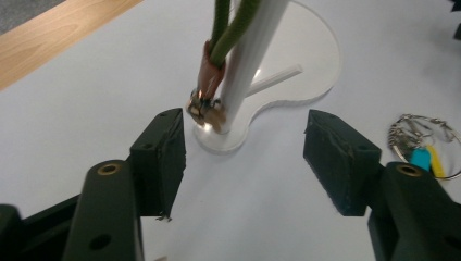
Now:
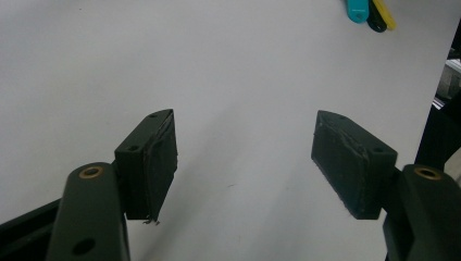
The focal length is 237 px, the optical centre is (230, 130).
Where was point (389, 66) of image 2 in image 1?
hidden
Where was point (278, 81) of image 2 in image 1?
[345, 249]
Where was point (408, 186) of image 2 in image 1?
on the gripper
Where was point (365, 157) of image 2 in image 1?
on the gripper
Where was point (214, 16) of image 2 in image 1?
[295, 189]
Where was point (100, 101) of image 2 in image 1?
out of view
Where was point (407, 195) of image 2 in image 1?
on the gripper
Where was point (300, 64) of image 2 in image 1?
[361, 229]
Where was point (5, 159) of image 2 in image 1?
out of view
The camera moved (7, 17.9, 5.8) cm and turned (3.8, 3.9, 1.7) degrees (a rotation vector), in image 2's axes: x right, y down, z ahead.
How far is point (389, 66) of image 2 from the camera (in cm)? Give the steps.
Same point in image 1: hidden, so can't triangulate
Depth ≈ 22.9 cm
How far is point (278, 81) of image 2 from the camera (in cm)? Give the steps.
Same point in image 1: (345, 249)
Lens distortion: small
Corrected for the turn = (345, 249) rotated by (-3.8, -3.9, -1.7) degrees = (333, 262)
Shift in y = 262 − 81 = 181 px
Pixels from centre = 262 − 130 = 132 px
Depth = (focal length × move down − pixels from centre × move ahead) ÷ shift = (237 × 17.9 − 132 × 5.8) ÷ 181 = (4242.3 − 765.6) ÷ 181 = 3476.7 ÷ 181 = 19.2 cm
